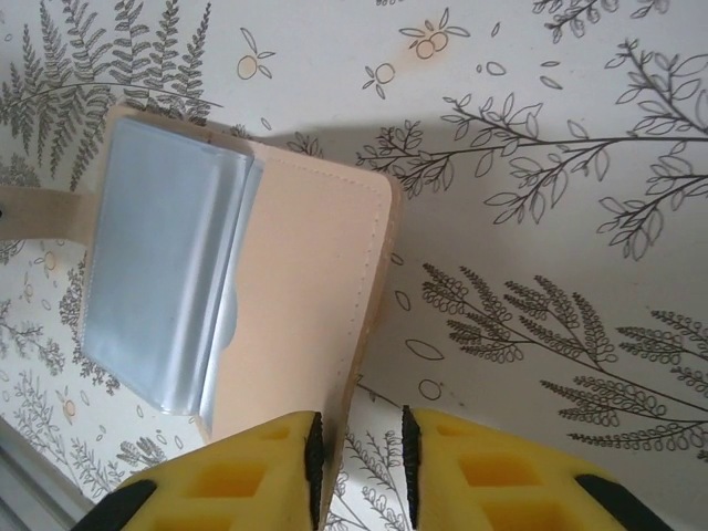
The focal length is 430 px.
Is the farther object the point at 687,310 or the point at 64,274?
the point at 64,274

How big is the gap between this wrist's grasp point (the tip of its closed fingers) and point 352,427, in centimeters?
4.3

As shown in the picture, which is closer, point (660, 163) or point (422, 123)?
point (660, 163)

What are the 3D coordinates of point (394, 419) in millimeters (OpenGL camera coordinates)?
(11, -45, -126)

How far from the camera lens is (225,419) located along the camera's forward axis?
0.14 m

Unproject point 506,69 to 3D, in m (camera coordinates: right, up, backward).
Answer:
(0.037, 0.049, -0.107)

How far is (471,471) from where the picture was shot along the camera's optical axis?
2.75 inches

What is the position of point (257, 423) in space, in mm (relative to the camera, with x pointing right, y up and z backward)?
(-29, -45, -124)

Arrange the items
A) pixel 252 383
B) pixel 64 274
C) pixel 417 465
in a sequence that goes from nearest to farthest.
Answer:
pixel 417 465, pixel 252 383, pixel 64 274

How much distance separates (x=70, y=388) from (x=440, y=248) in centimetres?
19.5

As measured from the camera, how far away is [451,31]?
0.370 ft

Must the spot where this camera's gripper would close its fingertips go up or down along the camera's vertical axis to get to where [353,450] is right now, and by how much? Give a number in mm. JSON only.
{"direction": "down", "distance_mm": 22}

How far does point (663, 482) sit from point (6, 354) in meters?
0.29

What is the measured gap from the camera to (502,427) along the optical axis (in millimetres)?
112

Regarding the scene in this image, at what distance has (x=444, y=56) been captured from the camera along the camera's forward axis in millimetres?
114

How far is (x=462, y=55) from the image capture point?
0.11 m

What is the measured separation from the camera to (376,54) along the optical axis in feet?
0.40

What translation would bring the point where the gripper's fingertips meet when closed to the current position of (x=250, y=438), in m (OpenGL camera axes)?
(-0.020, 0.005, 0.018)

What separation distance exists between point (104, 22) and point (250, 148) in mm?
104

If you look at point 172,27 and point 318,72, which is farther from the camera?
point 172,27

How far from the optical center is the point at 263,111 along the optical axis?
14.3cm

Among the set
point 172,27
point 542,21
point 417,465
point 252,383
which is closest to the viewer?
point 417,465

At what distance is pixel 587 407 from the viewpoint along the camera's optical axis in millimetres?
102

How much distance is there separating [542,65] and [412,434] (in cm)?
9.0

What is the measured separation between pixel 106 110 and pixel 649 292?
0.20m

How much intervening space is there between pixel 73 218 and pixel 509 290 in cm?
18.6

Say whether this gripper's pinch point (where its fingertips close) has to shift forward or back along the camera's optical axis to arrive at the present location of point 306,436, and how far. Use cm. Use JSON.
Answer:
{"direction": "back", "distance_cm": 1.7}
